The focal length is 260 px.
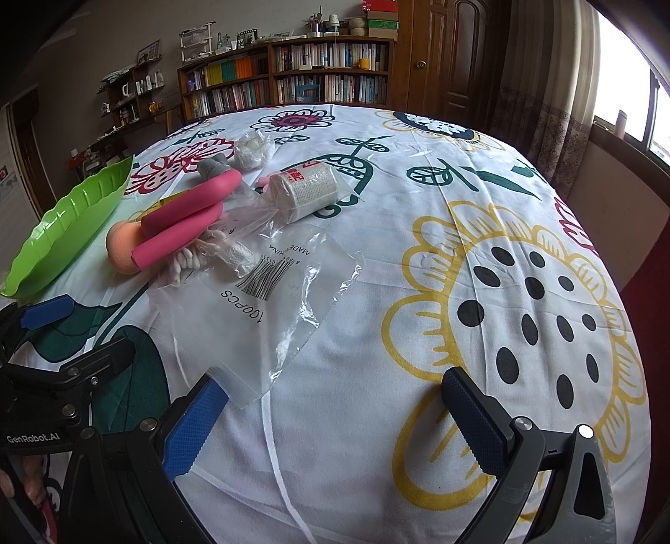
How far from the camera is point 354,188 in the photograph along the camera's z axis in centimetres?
21.0

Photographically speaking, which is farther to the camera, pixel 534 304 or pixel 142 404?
pixel 534 304

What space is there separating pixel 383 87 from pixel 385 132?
151.8 centimetres

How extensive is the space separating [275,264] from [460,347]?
0.110 m

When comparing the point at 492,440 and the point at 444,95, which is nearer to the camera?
the point at 492,440

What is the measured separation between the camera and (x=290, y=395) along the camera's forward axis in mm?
106

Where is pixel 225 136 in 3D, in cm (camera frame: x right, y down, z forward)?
(-18.1, -25.5, 33.1)

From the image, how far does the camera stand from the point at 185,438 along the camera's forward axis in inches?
2.62

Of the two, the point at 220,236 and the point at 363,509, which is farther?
the point at 220,236

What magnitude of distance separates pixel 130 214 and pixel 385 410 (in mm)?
300

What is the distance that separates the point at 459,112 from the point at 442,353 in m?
2.101

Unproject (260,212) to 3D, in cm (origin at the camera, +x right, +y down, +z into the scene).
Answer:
(-5.1, -5.4, 15.9)

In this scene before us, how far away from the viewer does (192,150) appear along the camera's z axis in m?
0.302

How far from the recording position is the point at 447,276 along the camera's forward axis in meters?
0.149

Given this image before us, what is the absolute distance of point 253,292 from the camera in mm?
136

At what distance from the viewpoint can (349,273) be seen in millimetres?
147

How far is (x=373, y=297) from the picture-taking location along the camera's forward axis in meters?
0.139
